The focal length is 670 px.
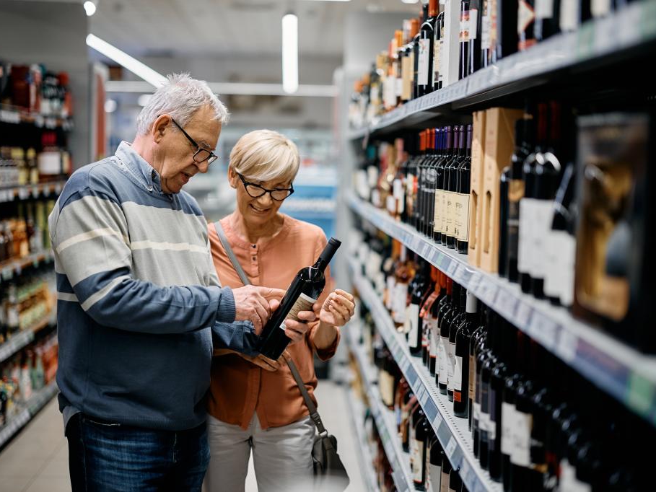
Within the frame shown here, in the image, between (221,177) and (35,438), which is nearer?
(35,438)

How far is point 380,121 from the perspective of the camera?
3.09m

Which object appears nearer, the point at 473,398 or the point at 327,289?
the point at 473,398

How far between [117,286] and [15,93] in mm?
3505

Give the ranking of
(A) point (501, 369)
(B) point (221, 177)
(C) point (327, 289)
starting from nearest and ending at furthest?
(A) point (501, 369), (C) point (327, 289), (B) point (221, 177)

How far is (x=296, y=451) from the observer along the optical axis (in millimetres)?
2156

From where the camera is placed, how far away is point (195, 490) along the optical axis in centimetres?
205

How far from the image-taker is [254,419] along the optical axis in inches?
83.9

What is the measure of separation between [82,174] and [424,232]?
1196 millimetres

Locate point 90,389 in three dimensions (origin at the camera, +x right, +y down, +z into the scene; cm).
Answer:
(-64, 39, 181)

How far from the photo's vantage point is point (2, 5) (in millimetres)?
4868

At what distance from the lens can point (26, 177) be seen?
181 inches

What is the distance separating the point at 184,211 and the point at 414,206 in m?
0.97

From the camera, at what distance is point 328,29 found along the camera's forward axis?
9579 millimetres

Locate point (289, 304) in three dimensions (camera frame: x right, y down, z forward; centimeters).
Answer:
(-11, 17, 195)

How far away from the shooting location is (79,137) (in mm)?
5367

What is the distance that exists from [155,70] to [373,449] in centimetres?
970

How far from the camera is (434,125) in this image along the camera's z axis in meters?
3.26

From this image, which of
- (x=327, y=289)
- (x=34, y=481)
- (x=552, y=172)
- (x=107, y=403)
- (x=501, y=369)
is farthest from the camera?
(x=34, y=481)

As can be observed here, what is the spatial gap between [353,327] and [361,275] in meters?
0.61

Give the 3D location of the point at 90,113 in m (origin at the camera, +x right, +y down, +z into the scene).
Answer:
(-1.91, -1.06, 5.39)

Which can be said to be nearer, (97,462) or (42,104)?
(97,462)

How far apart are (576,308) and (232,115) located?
1117 cm
